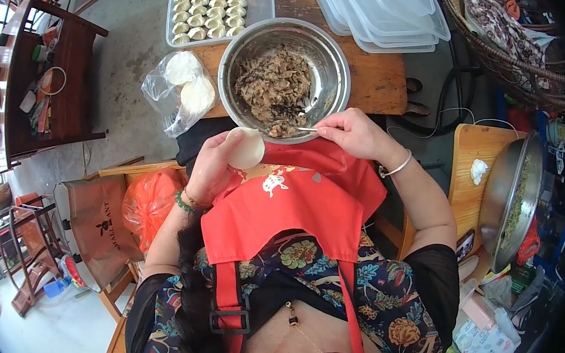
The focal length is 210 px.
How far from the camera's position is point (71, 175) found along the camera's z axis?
3.346ft

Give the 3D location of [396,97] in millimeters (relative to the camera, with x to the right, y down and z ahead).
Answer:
(297, -199, 461)

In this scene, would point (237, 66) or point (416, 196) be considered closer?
point (416, 196)

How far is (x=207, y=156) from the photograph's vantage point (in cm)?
31.2

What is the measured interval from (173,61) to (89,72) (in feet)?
3.389

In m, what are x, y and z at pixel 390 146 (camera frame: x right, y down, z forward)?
(0.158, -0.042, 0.276)

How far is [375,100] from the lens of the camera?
457 mm

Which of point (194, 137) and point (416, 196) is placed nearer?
point (416, 196)

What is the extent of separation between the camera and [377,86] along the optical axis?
450 millimetres

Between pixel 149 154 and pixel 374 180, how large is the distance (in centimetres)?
106.7

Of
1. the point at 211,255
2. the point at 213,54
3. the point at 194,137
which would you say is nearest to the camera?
the point at 211,255

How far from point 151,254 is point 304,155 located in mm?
374

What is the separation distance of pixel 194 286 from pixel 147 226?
0.431 m

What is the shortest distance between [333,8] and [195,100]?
0.345 m

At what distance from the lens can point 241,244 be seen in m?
0.241

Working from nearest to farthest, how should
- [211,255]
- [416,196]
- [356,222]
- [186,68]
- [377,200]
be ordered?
[211,255] < [356,222] < [416,196] < [186,68] < [377,200]

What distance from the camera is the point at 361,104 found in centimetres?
45.9

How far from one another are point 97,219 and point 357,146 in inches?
29.24

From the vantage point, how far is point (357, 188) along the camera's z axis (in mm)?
491

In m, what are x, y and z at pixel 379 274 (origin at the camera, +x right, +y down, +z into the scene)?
(0.115, 0.115, 0.210)

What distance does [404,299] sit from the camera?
0.182 m

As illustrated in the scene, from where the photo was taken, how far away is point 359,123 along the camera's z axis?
10.97 inches
